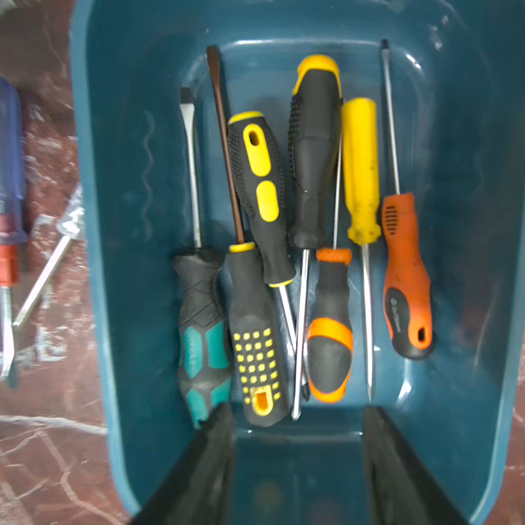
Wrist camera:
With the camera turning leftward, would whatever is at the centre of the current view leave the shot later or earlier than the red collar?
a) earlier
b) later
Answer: a)
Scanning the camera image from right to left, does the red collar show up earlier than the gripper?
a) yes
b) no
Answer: b)
